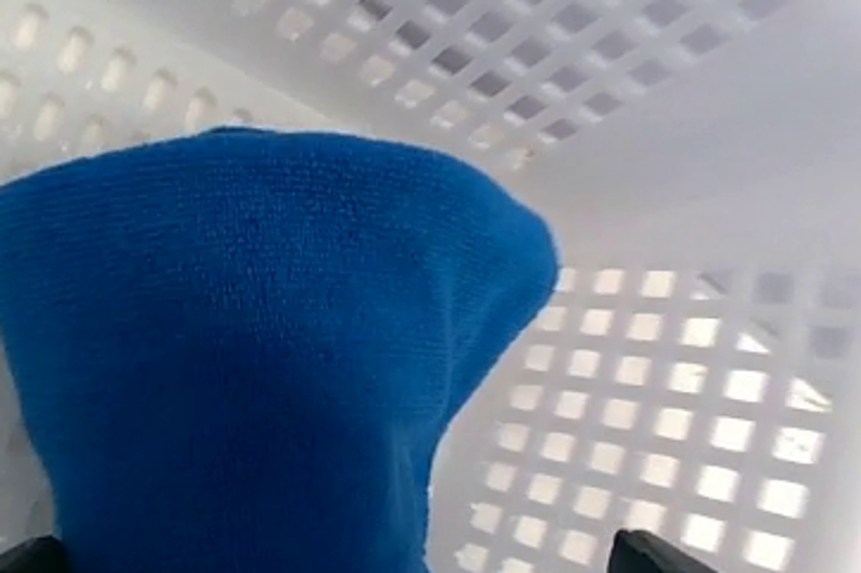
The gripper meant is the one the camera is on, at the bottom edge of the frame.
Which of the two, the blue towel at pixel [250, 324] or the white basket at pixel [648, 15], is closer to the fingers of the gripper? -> Pretty sure it's the blue towel.
